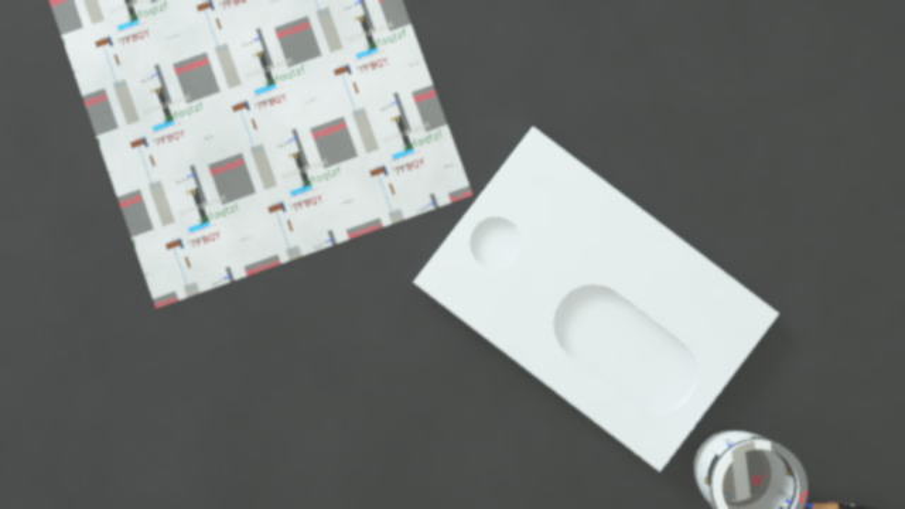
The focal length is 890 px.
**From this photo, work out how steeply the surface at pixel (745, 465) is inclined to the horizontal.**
~0 deg.

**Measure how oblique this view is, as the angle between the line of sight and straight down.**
~2 deg.

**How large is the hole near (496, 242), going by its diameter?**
~0.032 m.

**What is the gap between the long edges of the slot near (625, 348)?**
~0.049 m.

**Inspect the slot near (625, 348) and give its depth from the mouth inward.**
~0.006 m.

